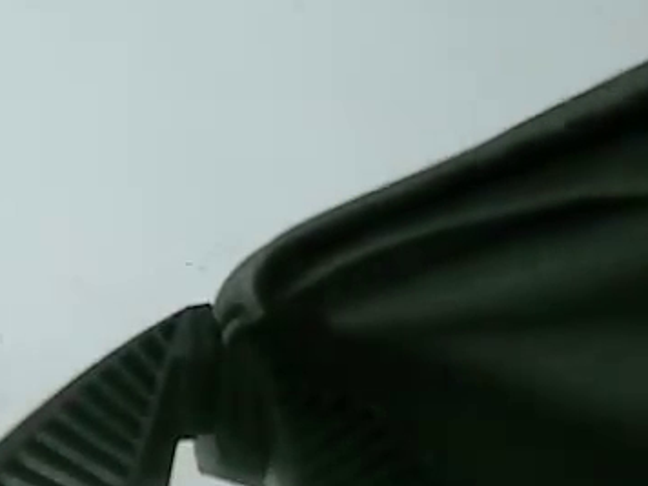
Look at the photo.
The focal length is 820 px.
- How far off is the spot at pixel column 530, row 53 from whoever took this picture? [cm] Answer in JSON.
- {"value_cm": 31.6}
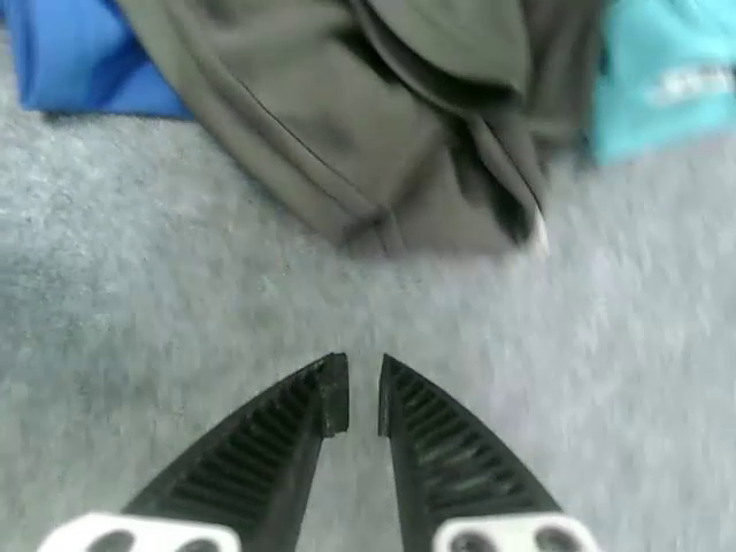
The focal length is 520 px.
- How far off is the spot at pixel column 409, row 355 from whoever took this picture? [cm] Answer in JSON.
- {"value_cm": 21.6}
